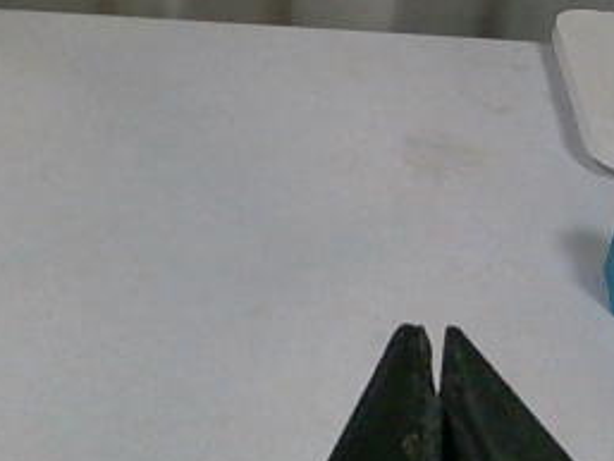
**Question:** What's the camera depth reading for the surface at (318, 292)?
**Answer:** 40 centimeters.

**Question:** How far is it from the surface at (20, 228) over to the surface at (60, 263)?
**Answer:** 3 centimeters.

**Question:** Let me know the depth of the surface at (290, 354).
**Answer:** 37 centimeters.

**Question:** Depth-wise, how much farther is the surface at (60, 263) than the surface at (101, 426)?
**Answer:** 7 centimeters.

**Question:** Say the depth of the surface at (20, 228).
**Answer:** 43 centimeters.

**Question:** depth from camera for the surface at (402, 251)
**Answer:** 43 centimeters.

